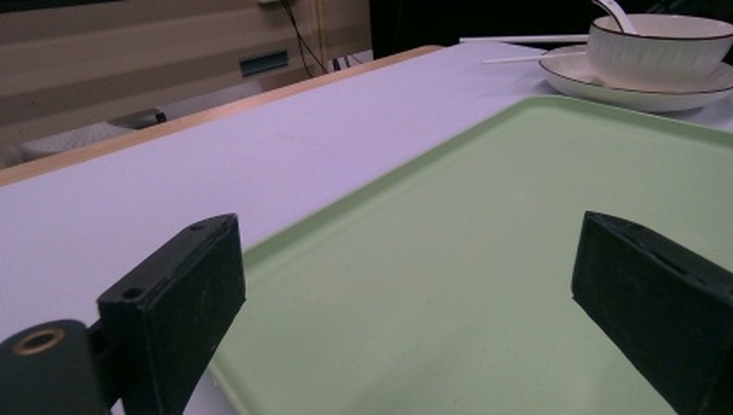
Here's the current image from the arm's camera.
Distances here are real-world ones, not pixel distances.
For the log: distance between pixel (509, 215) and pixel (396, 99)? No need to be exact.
approximately 23 centimetres
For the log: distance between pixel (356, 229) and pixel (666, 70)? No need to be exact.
approximately 31 centimetres
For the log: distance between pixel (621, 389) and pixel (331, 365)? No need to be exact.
approximately 11 centimetres
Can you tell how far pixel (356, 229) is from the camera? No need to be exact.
approximately 23 centimetres
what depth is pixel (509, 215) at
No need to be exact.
approximately 24 centimetres
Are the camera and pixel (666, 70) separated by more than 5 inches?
yes
